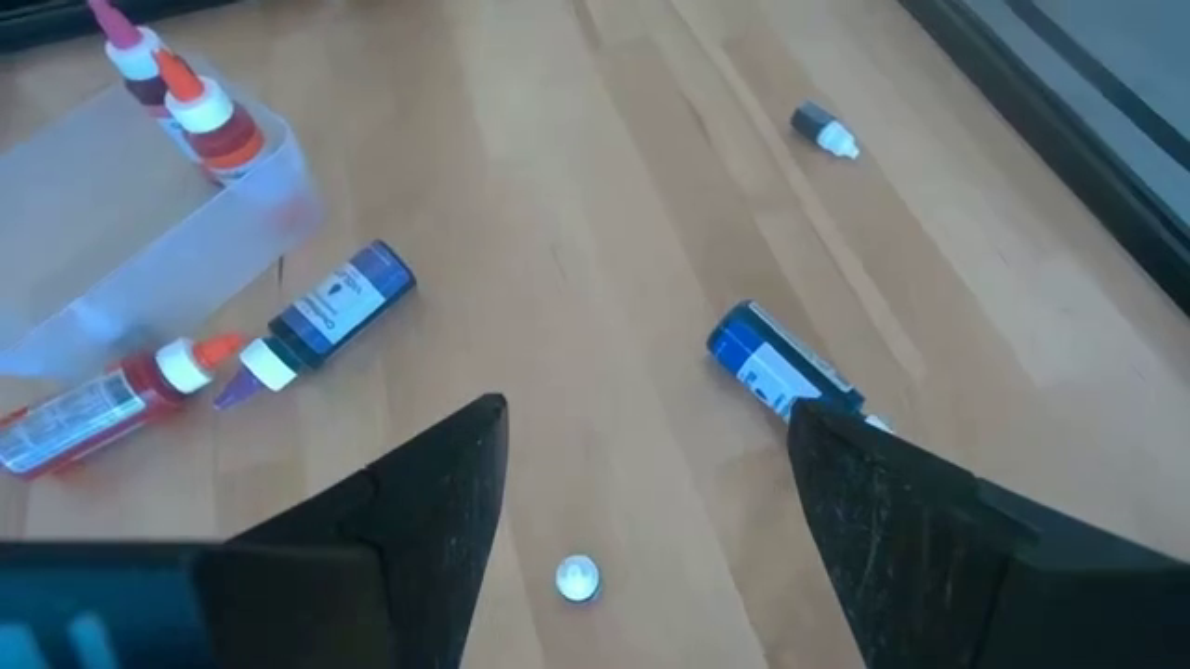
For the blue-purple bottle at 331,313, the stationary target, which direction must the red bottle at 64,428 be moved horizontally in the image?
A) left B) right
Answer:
B
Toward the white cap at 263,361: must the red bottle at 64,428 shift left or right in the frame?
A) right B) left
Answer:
A
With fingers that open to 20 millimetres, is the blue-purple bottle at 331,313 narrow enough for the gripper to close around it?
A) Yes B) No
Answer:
B
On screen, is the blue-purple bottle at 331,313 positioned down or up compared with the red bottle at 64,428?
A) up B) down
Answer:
A
